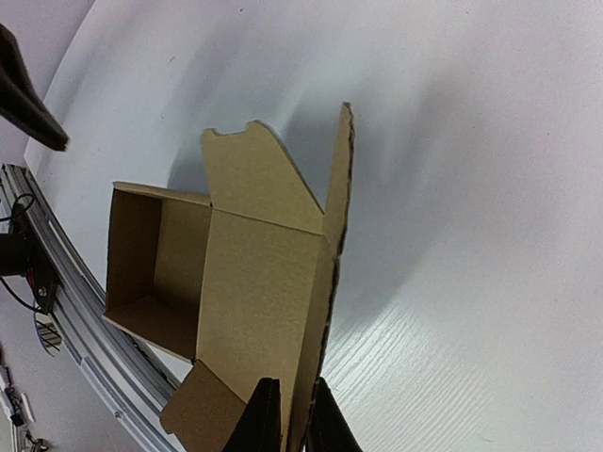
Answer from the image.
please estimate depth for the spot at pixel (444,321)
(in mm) 194 mm
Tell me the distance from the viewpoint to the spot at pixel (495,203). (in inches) 7.2 in
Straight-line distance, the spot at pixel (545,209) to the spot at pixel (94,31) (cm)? 57.3 cm
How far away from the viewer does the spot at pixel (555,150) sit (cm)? 16.5 cm
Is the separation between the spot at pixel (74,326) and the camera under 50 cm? yes
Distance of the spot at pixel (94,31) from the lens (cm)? 35.8 cm
